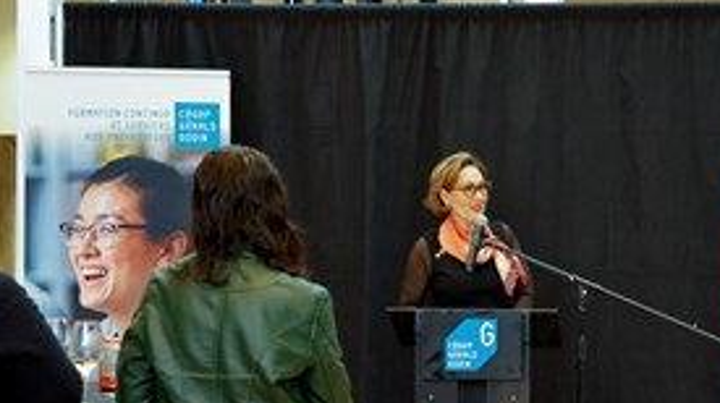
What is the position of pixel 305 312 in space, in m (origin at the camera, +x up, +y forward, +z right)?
(-0.21, 3.38, -0.10)

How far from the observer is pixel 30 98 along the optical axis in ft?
24.8

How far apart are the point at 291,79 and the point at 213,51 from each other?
357mm

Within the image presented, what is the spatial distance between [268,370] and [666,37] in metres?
4.39

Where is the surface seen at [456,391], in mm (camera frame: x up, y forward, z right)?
(-643, 6073, 328)

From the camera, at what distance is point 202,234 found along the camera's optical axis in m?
3.45

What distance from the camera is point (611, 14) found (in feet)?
24.4

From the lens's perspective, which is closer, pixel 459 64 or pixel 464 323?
pixel 464 323

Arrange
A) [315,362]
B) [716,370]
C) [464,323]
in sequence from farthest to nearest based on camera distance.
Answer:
1. [716,370]
2. [464,323]
3. [315,362]

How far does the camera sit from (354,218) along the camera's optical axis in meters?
7.53

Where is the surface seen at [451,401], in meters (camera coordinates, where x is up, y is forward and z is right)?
(-0.68, 6.07, 0.31)

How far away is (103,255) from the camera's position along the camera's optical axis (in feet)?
24.7

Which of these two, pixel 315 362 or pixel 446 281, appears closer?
pixel 315 362

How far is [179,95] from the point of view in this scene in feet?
24.3

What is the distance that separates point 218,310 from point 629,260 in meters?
4.25

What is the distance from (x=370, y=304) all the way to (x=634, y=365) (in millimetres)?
1124

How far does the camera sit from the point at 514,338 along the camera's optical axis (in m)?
6.03

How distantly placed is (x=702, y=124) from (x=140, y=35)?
2426 millimetres

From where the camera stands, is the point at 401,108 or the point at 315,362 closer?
the point at 315,362

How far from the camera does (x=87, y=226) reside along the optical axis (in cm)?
754

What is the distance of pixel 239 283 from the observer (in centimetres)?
340

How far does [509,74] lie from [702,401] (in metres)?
1.58

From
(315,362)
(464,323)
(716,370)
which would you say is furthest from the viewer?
(716,370)
